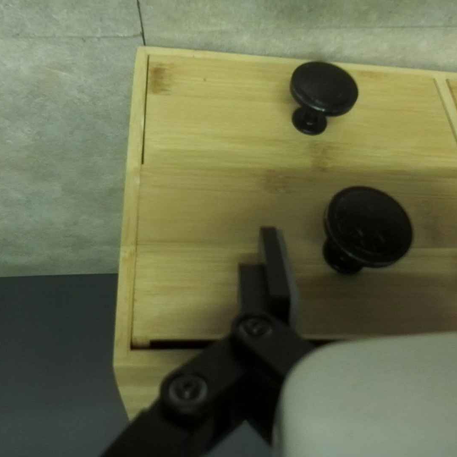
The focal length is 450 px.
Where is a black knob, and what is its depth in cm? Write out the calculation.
Pixel: (324, 91)
Edge pixels: (321, 62), (326, 125)
Size in the image = √((326 - 321)² + (125 - 62)²) = 63 px
Real size ≈ 2.9 cm
Distance from the camera = focal length × real size / size in the image = 450 × 2.9 / 63 = 20.7 cm
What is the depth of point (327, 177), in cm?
19.9
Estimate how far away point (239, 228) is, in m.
0.177
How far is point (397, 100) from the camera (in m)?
0.235
